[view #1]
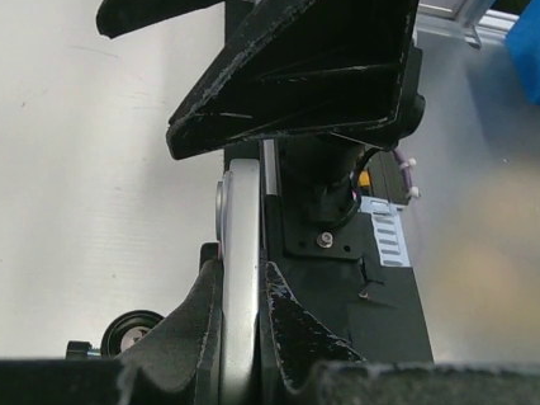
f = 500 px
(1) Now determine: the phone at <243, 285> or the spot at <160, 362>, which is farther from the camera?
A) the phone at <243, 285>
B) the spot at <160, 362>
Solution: A
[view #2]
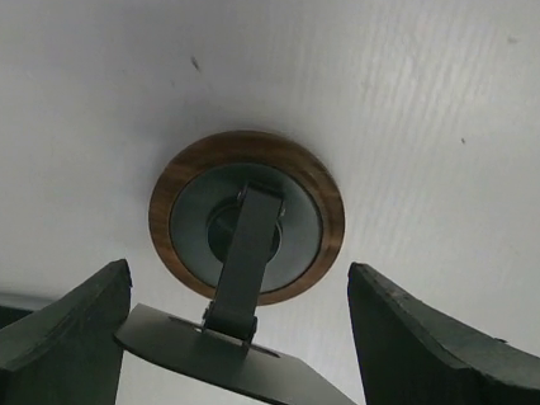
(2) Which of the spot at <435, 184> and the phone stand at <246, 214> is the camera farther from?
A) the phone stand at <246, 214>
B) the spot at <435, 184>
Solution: B
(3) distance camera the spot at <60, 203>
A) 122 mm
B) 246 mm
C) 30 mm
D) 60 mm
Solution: B
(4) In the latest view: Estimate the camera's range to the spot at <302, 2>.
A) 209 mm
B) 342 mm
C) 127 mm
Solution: A
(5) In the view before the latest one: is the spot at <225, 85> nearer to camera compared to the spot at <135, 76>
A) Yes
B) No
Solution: A
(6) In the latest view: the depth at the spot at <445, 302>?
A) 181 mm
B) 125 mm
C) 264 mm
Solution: C
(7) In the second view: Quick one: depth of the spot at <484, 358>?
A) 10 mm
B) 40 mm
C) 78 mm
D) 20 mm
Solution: C
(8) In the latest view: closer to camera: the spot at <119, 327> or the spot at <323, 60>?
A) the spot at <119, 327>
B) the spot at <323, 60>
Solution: A
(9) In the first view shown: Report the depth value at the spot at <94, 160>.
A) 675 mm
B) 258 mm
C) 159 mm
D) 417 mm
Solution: D
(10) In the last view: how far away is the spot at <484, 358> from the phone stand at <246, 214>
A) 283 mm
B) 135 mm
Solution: B
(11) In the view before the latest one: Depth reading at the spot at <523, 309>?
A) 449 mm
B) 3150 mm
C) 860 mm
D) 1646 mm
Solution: A
